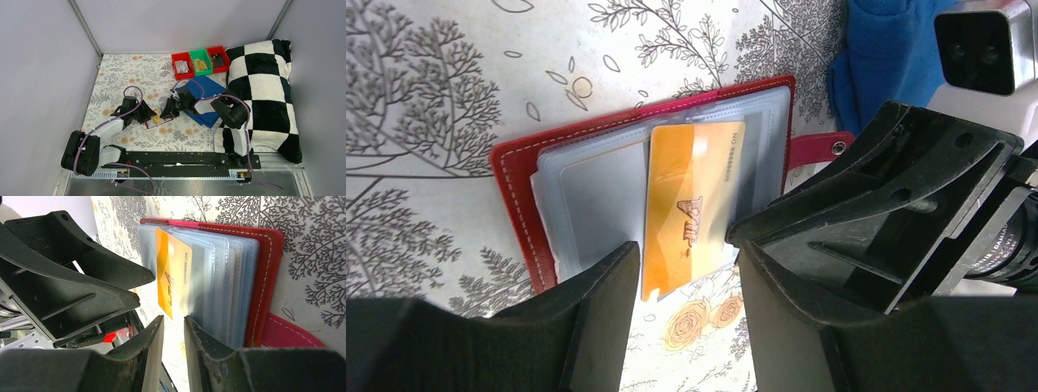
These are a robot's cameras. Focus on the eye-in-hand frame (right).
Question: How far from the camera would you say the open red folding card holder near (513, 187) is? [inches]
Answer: approximately 4.7 inches

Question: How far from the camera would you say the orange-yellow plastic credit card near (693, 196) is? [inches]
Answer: approximately 6.5 inches

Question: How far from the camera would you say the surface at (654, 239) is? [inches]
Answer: approximately 6.3 inches

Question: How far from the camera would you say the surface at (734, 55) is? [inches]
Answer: approximately 6.5 inches

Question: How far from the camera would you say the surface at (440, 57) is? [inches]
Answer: approximately 3.8 inches

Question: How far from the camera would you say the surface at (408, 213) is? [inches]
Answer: approximately 4.1 inches

